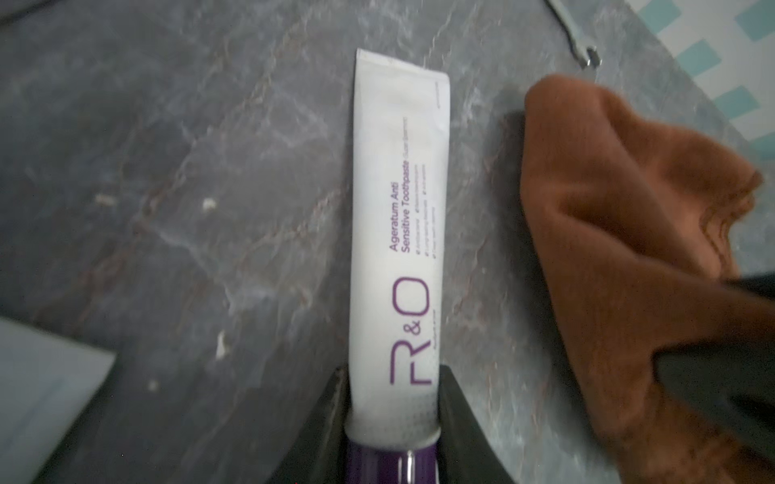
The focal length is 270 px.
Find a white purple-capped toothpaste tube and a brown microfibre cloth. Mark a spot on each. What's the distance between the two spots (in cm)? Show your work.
White purple-capped toothpaste tube: pixel (402, 93), depth ≈ 12.9 cm
Brown microfibre cloth: pixel (636, 192), depth ≈ 11.3 cm
Offset across the image ≈ 10.8 cm
Depth offset = 12.9 - 11.3 = 1.6 cm
Straight-line distance = √(offset across the image² + depth offset²) = √(10.8² + 1.6²) = 10.9 cm
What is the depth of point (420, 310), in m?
0.092
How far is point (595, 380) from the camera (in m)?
0.110
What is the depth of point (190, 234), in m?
0.093
